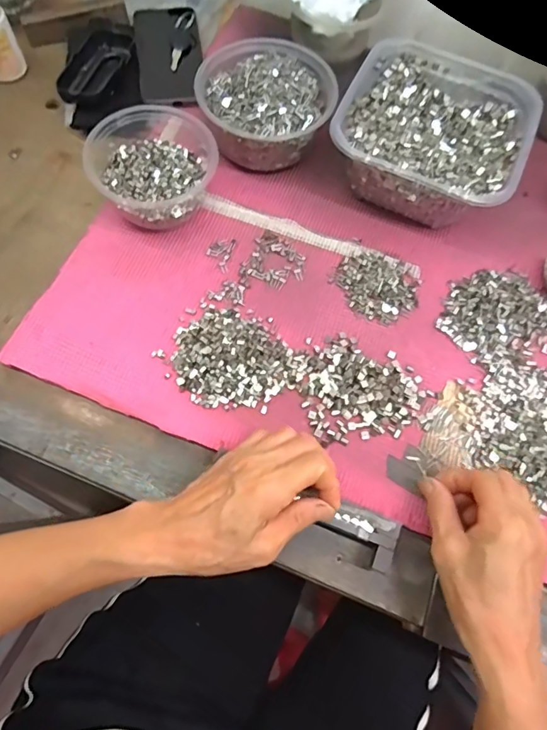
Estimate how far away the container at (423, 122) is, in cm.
47.3
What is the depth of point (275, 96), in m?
0.449
